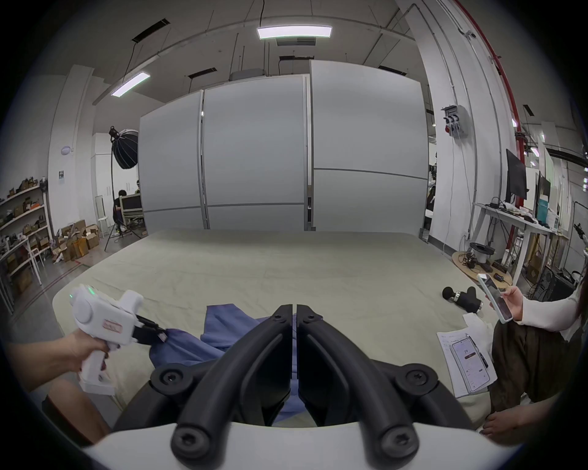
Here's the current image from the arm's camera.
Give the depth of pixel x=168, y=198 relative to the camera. Approximately 153.8 centimetres
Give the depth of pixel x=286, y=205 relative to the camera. Approximately 152.2 centimetres
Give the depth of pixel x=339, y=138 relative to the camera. Approximately 130.0 centimetres
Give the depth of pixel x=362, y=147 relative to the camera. Approximately 131.3 centimetres
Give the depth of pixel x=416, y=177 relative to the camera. Approximately 135.5 centimetres
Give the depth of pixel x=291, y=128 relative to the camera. Approximately 130.4 centimetres
